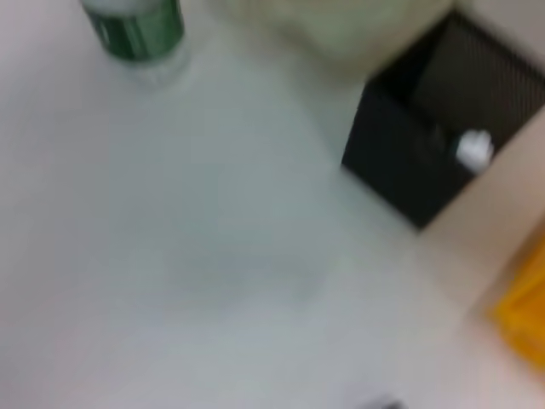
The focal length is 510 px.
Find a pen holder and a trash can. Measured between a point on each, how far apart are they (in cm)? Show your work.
Pen holder: at (425, 145), depth ≈ 26.0 cm
Trash can: at (400, 153), depth ≈ 28.1 cm
Offset in the image plane ≈ 0.7 cm
Depth offset = 28.1 - 26.0 = 2.1 cm
Straight-line distance = √(offset in the image plane² + depth offset²) = √(0.7² + 2.1²) = 2.2 cm
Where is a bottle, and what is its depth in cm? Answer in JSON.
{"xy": [136, 30], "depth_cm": 31.1}
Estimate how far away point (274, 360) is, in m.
0.32
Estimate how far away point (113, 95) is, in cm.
38.2
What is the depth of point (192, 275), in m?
0.33
